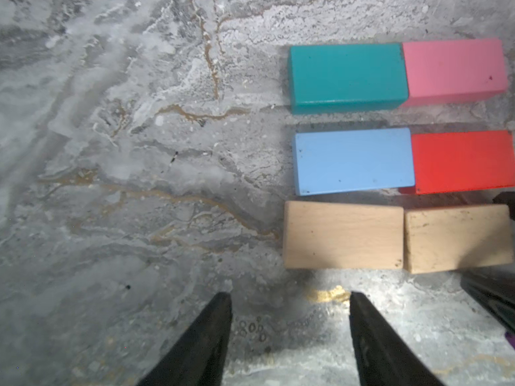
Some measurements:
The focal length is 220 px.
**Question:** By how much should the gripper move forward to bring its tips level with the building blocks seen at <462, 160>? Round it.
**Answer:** 2 inches

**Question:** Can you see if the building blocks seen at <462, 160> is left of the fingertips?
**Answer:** No

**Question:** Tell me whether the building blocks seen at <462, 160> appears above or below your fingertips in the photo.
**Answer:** Above

